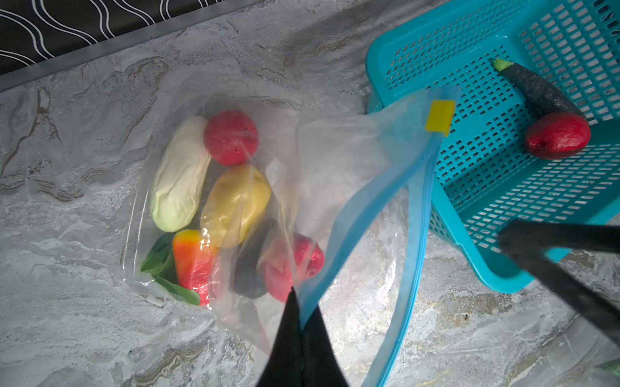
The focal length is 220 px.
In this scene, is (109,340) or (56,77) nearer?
(109,340)

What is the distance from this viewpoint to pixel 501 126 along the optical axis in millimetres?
338

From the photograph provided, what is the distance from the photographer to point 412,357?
11.25 inches

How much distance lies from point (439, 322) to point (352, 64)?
0.363 metres

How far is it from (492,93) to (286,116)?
13.01 inches

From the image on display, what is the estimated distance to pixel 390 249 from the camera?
0.300 meters

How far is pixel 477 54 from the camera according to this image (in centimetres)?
34.9

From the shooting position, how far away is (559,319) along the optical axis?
0.313 metres

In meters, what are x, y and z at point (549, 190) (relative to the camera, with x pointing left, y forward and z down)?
(-0.314, 0.277, 0.012)

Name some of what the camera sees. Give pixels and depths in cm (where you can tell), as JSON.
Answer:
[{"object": "zip-top bag", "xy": [335, 160]}, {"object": "food", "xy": [235, 201], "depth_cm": 23.9}, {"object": "marble table", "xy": [100, 318], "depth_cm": 25.3}, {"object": "teal basket", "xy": [486, 187], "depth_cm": 32.3}]

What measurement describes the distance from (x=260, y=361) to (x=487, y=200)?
0.368 m

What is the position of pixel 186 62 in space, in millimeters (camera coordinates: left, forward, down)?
(163, 300, -152)

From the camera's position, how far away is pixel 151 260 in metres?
0.238

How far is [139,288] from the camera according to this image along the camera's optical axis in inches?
10.29

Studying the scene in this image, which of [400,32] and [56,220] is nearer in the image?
[400,32]

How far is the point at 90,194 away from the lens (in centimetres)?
26.7

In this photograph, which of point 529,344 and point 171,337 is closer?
point 171,337

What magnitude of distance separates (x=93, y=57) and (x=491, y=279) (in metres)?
0.532
